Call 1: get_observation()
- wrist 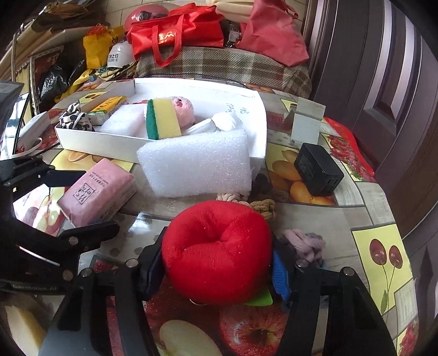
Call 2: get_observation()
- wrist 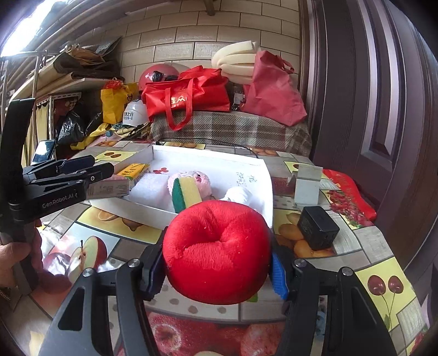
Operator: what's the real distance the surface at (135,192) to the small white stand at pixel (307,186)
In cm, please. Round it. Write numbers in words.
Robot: thirty centimetres
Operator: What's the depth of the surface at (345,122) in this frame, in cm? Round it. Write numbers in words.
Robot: fifty-five centimetres
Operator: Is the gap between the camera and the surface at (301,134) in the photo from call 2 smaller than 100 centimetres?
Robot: yes
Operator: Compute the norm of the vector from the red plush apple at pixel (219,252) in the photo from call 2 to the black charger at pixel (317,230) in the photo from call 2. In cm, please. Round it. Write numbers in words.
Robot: sixteen centimetres
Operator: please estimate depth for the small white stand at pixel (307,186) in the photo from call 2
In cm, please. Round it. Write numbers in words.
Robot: twenty-eight centimetres
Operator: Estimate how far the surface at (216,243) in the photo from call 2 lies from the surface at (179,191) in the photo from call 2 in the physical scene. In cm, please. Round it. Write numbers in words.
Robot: twelve centimetres
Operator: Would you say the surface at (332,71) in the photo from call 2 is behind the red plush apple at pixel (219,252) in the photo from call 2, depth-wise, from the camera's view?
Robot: yes
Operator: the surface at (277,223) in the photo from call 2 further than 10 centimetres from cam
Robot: yes
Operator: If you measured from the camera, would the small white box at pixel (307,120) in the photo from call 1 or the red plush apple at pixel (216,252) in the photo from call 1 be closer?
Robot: the red plush apple
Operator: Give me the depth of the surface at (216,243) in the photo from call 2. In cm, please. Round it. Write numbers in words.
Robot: nine centimetres
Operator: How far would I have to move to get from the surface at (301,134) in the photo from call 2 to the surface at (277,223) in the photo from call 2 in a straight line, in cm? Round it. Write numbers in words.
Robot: forty-nine centimetres
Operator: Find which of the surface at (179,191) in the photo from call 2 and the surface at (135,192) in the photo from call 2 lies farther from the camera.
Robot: the surface at (135,192) in the photo from call 2
